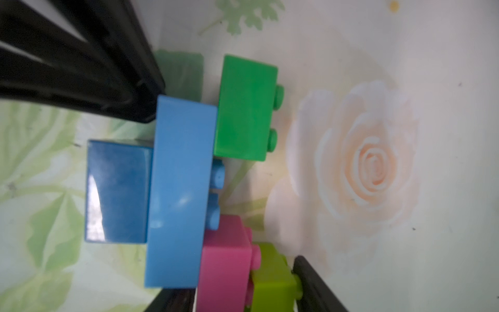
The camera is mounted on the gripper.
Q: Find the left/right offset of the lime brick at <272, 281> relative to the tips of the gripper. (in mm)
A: 12 millimeters to the right
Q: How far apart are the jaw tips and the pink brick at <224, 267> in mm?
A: 26 millimeters
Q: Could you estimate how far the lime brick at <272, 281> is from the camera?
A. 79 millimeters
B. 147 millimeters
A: A. 79 millimeters
